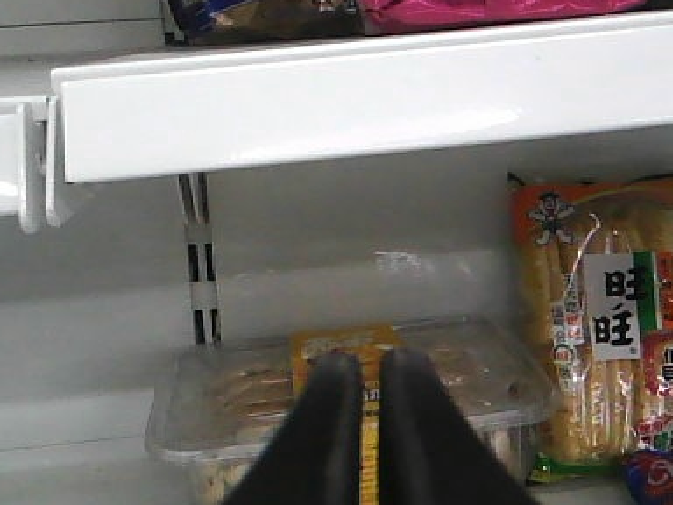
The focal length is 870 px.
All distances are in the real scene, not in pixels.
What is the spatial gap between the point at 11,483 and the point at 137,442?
0.297 feet

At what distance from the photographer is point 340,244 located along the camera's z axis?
0.618 m

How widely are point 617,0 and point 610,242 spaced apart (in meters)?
0.273

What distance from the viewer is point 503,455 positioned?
518mm

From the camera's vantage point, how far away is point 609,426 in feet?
1.862

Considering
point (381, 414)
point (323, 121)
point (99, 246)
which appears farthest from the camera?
point (99, 246)

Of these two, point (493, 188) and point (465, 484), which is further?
point (493, 188)

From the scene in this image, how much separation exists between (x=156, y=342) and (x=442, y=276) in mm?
212

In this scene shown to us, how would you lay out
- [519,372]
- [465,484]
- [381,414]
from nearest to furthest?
1. [465,484]
2. [381,414]
3. [519,372]

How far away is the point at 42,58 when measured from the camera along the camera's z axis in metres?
0.496

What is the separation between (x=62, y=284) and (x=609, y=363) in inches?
14.92

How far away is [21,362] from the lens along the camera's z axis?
629 mm

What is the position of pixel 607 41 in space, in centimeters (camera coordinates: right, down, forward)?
(7.6, -5.9, 23.8)

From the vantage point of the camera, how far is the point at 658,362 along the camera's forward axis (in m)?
0.568

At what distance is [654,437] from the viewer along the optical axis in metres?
0.565

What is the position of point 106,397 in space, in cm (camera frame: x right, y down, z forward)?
(-16.6, 10.5, 63.9)

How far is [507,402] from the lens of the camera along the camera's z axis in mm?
503

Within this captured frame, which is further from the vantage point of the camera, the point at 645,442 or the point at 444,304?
the point at 444,304

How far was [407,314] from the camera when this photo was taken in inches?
24.97

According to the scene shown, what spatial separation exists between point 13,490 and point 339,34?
39.7 centimetres

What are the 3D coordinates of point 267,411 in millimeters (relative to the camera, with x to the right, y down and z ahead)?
(-40, 94, 517)

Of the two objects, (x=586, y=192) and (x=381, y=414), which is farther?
(x=586, y=192)

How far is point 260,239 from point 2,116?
0.372 meters
